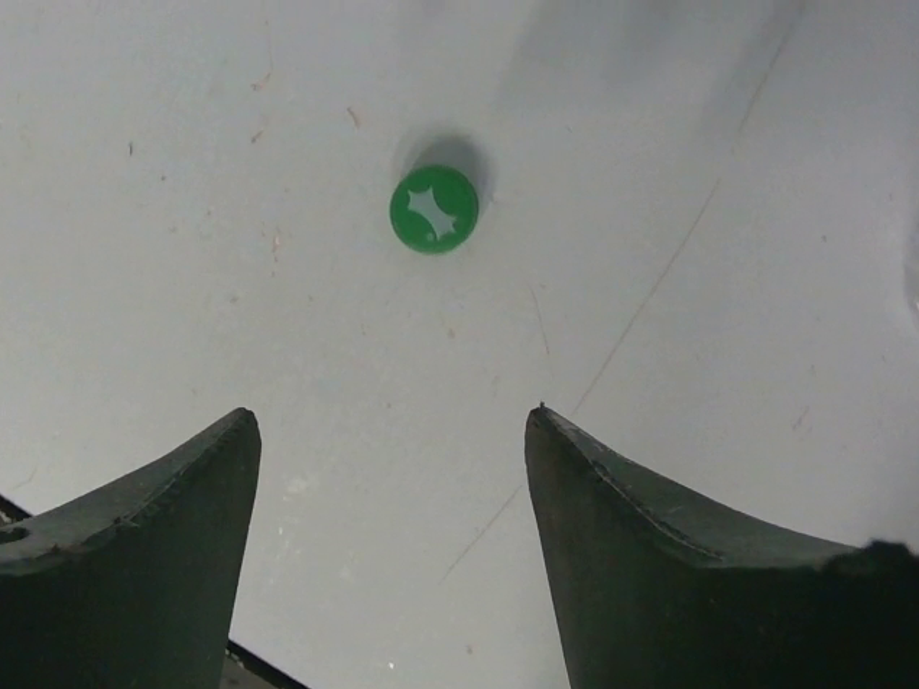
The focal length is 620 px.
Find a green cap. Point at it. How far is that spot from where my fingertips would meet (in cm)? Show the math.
Where the fingertips would meet: pixel (389, 422), depth ≈ 14.9 cm
Green cap: pixel (435, 205), depth ≈ 20.7 cm
Forward = object depth - fingertip depth = 20.7 - 14.9 = 5.8 cm
Right of the fingertips ≈ 1.5 cm
Down from the fingertips ≈ -6.5 cm
Distance = sqrt(forward^2 + right^2 + down^2) = sqrt(5.8^2 + 1.5^2 + (-6.5)^2) = 8.8 cm
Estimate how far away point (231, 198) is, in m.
0.235
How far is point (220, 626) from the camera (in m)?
0.118
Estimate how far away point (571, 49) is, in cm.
19.6
